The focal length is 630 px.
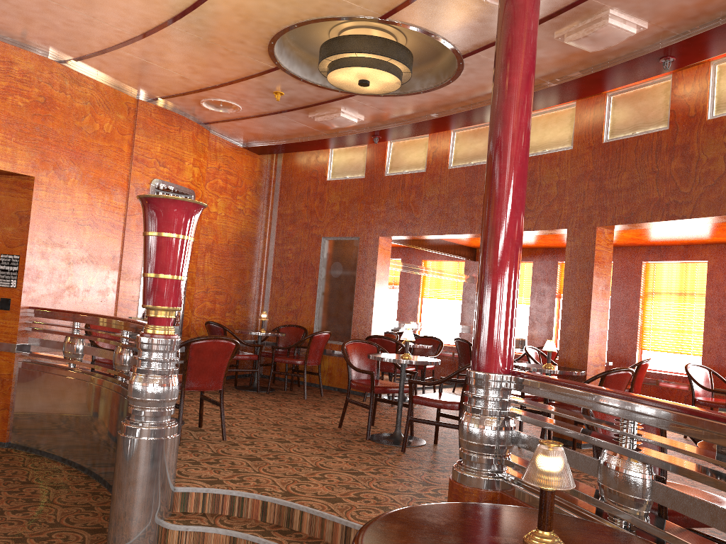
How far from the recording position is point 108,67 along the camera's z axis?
6.03 meters

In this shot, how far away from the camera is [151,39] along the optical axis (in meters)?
5.27

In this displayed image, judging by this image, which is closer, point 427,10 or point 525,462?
point 525,462

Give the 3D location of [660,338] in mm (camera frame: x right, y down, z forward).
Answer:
(3842, 753, 8122)

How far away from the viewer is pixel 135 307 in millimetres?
6829

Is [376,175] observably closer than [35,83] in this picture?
No

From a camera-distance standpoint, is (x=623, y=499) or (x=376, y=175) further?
(x=376, y=175)

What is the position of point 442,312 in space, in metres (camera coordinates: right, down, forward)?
(1.20, 0.48, 9.55)

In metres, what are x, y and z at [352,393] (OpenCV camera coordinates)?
(-0.14, 1.46, 8.12)

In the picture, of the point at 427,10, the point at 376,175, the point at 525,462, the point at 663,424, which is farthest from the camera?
the point at 376,175

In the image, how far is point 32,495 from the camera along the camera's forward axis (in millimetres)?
4424

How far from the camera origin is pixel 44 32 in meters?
5.32

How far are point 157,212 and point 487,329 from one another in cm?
187

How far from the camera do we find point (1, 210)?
227 inches

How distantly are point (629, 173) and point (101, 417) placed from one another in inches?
194

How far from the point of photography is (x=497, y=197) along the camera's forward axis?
3.05m

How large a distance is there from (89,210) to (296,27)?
2.96 metres

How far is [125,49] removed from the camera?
18.2 feet

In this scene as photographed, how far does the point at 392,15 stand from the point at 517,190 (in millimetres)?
2100

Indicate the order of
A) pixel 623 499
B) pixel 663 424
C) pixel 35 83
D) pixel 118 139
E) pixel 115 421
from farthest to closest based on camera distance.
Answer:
pixel 118 139, pixel 35 83, pixel 115 421, pixel 623 499, pixel 663 424

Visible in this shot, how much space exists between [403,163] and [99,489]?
5104 millimetres

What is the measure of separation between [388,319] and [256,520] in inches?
202

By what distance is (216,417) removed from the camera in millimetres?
5769
